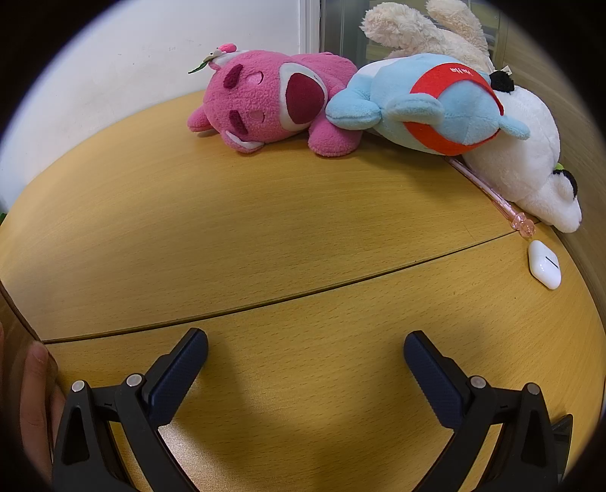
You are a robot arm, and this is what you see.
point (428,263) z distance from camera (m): 0.139
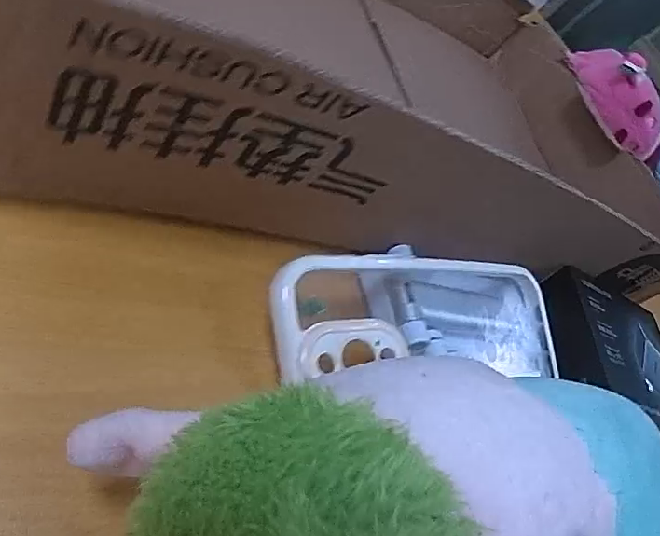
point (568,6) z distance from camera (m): 1.108
